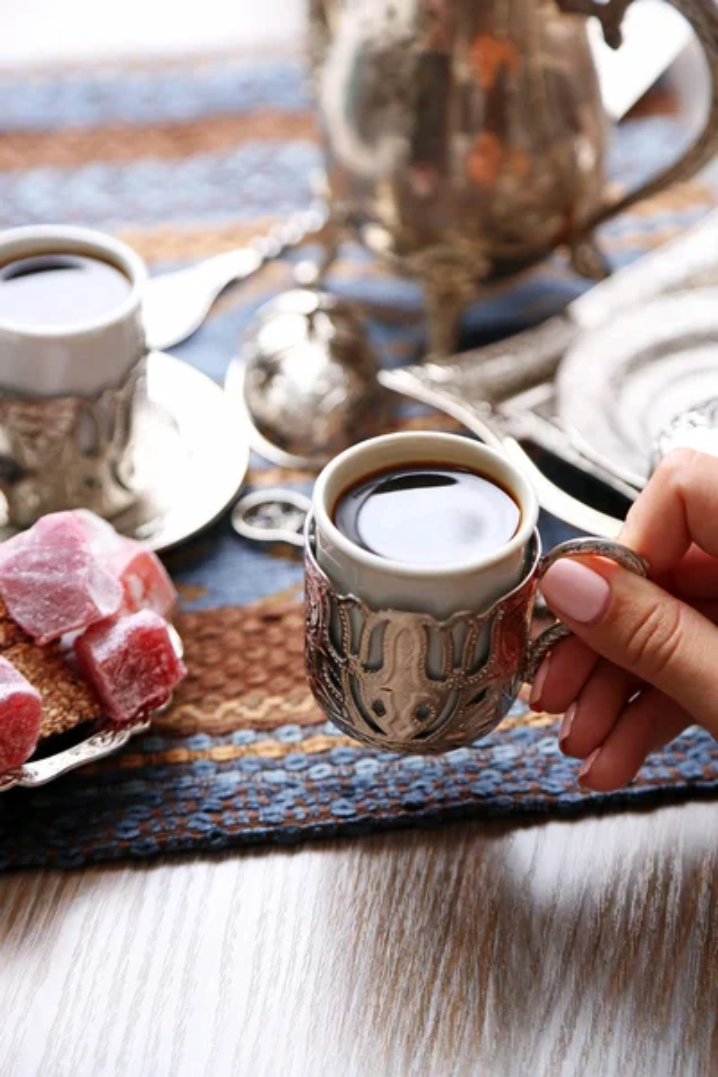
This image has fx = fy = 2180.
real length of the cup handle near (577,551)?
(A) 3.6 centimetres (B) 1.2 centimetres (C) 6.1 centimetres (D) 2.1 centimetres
A

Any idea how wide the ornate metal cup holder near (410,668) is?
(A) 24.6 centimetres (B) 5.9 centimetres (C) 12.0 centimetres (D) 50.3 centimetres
B

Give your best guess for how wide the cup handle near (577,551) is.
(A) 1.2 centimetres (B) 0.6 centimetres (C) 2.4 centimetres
C

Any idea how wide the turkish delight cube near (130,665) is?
2.3 centimetres

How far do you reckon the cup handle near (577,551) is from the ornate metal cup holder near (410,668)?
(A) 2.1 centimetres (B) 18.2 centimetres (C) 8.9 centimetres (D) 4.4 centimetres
D

